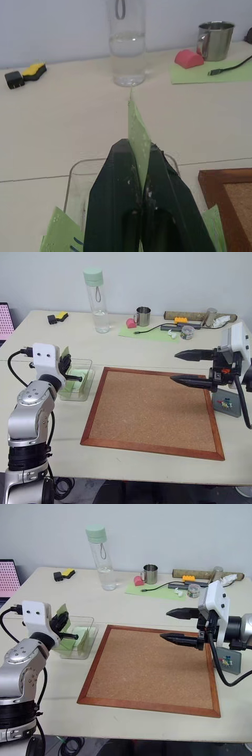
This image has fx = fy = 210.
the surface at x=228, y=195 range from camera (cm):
21
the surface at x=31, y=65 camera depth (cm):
52
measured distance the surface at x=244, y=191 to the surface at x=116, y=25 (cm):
32
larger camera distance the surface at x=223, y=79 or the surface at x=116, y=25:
surface at x=223, y=79
